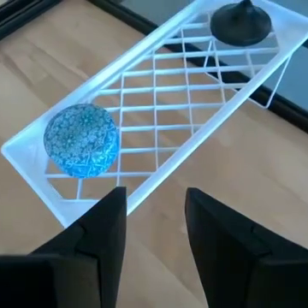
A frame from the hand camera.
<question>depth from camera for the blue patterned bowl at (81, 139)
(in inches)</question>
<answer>9.0 inches</answer>
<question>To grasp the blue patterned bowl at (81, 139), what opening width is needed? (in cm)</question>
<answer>6.0 centimetres</answer>
